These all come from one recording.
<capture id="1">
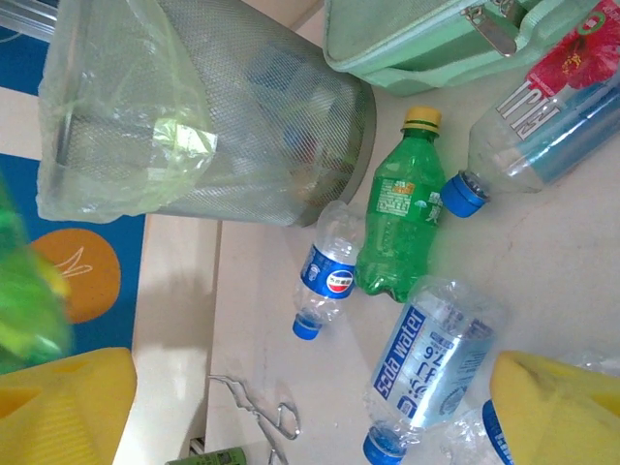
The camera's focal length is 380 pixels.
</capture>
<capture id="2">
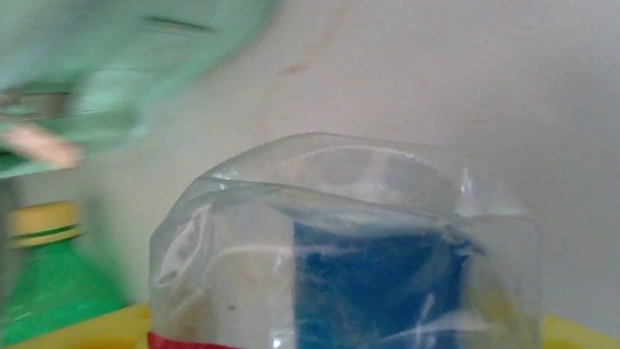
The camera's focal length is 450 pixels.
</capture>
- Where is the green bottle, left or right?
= left
